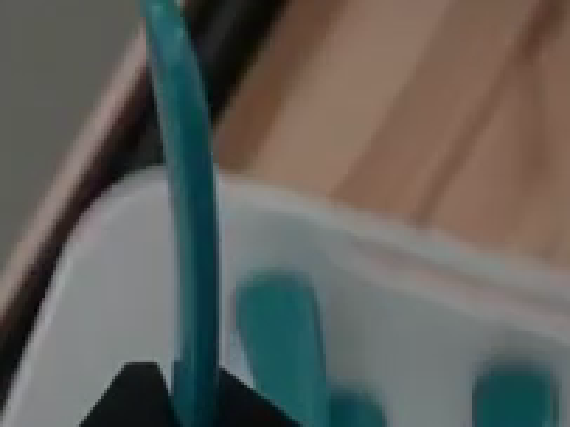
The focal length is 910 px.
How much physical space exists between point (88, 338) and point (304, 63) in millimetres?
114

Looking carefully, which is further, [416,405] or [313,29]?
[313,29]

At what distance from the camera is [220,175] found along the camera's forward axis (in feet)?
0.84

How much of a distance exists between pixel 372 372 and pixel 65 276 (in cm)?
8.8

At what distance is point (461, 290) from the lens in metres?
0.23

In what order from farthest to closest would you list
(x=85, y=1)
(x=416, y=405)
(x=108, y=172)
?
1. (x=85, y=1)
2. (x=108, y=172)
3. (x=416, y=405)

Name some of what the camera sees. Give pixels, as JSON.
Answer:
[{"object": "blue-handled fork", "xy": [183, 282]}]

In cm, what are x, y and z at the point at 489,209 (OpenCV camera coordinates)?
(4.7, -0.1, 23.0)

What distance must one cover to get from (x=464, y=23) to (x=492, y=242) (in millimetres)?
57

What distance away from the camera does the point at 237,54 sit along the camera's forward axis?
0.843 feet

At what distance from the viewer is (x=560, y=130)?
0.754 feet

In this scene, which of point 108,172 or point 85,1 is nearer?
point 108,172

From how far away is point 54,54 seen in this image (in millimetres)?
1375

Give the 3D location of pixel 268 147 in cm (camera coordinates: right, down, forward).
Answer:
(-0.6, -1.8, 25.4)

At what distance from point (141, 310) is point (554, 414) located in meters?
0.10

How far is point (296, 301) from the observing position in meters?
0.22

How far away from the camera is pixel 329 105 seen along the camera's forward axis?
251 mm

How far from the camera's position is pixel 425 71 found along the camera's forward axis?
0.804 ft
